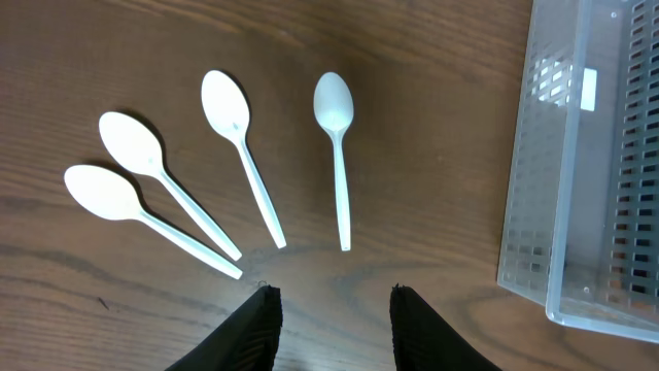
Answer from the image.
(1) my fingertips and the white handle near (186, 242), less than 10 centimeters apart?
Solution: no
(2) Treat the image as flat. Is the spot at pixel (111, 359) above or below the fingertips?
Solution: below
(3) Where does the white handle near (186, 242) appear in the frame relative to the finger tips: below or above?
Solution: above
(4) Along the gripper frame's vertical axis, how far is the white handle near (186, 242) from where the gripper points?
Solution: down by 0.101 meters
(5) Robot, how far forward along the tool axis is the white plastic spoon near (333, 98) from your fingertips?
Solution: around 0.250 meters
